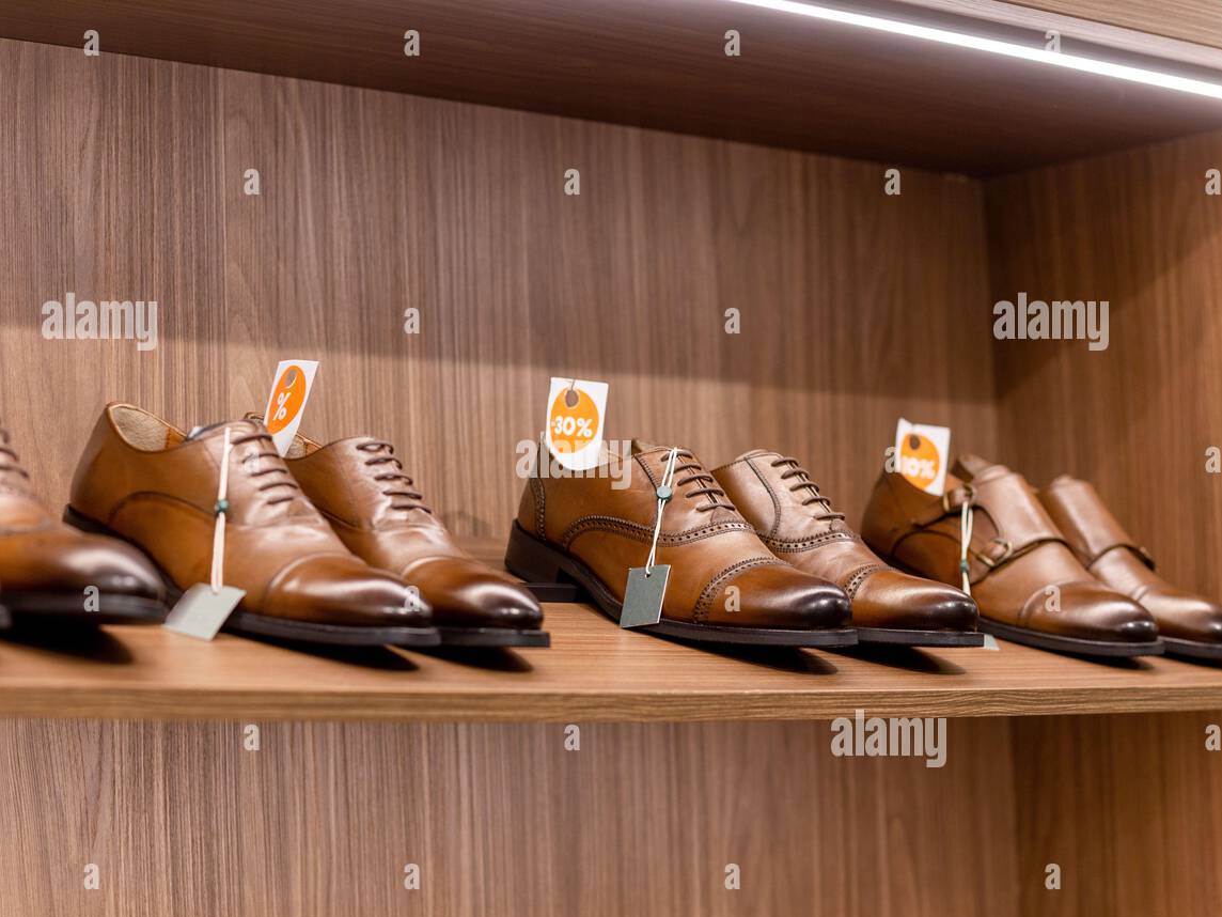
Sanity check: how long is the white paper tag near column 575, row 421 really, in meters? Around 0.067 meters
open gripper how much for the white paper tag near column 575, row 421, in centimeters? Around 4.4 centimeters
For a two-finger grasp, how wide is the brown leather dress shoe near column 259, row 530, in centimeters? Around 10.9 centimeters
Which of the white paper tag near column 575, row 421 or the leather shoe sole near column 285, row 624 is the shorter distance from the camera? The leather shoe sole
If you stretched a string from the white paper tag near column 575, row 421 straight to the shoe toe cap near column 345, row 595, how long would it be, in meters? Around 0.350 meters
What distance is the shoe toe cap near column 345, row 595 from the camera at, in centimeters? Around 119.9 centimeters
